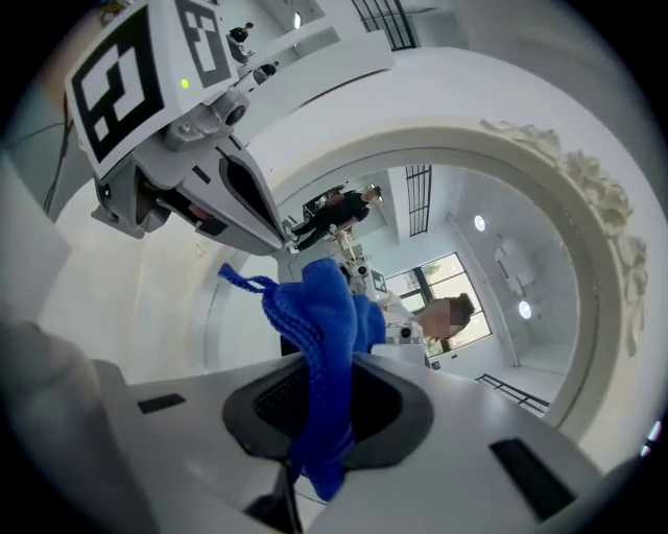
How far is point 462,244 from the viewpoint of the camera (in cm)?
513.2

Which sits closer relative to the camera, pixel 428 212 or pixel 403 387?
pixel 403 387

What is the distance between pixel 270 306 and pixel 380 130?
0.860 feet

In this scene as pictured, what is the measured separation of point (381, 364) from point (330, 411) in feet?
0.124

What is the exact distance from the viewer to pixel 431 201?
4453 mm

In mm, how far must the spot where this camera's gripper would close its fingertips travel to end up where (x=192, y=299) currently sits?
322

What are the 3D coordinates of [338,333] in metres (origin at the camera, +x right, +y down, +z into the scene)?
(0.003, 0.036, 0.085)

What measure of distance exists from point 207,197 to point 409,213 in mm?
5680

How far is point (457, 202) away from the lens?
4.447 m

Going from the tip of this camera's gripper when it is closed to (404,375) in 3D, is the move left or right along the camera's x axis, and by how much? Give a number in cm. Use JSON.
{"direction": "right", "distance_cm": 3.9}

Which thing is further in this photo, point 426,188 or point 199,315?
point 426,188

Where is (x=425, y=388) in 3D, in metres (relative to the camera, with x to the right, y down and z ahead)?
(0.035, 0.046, 0.047)

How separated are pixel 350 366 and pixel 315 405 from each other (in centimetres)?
2.9

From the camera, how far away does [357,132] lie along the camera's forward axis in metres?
0.202

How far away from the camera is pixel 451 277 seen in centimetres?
525.2

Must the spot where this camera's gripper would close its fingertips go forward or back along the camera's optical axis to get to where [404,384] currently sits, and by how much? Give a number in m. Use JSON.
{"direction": "back", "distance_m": 0.053}

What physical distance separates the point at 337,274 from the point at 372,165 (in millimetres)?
220

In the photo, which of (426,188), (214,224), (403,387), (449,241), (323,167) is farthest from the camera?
(449,241)

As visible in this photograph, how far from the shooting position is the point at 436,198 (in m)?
4.342

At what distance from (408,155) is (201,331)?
470 mm

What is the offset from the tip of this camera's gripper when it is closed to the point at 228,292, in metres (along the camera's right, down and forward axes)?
(-0.223, -0.003, 0.196)

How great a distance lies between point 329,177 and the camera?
0.247m

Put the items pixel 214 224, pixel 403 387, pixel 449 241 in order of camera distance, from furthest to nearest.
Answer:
1. pixel 449 241
2. pixel 214 224
3. pixel 403 387

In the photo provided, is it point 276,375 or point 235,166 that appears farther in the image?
point 235,166

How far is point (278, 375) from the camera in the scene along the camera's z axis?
0.213 feet

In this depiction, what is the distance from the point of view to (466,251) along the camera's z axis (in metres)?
5.019

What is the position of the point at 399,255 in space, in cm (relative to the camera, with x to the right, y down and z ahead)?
(262.1, -57.9, 606.9)
